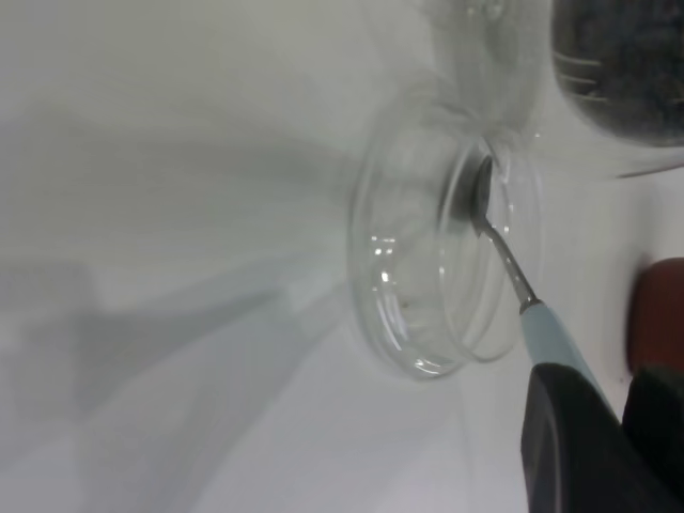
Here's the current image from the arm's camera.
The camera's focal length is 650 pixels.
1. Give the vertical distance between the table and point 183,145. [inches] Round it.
~0 inches
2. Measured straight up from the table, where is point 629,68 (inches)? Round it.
~2 inches
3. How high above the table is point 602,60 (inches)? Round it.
~2 inches
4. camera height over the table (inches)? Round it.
~4 inches
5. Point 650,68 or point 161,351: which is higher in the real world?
Point 650,68
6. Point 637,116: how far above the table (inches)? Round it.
~2 inches
